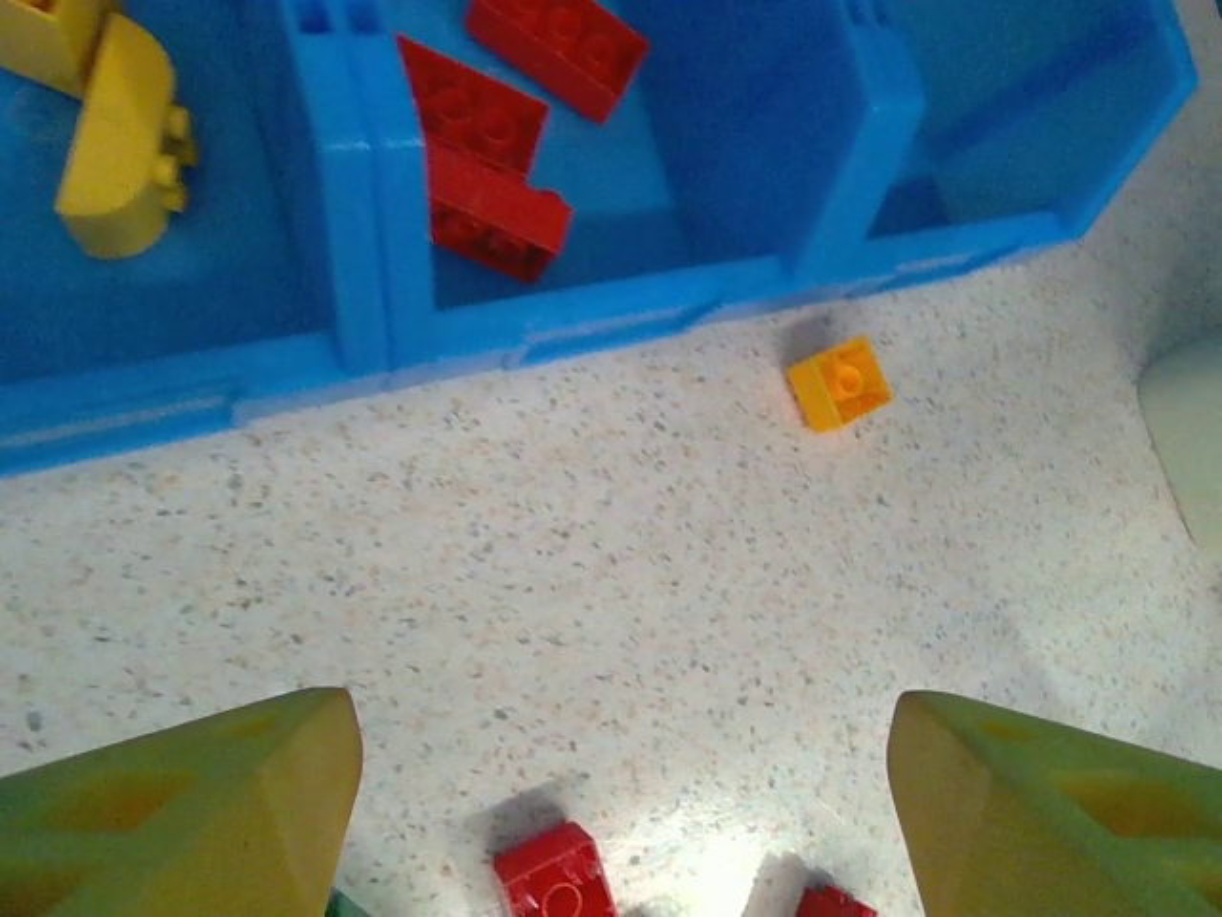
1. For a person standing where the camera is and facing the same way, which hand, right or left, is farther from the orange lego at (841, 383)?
left
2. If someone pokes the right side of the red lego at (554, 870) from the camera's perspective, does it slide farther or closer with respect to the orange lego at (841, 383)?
farther
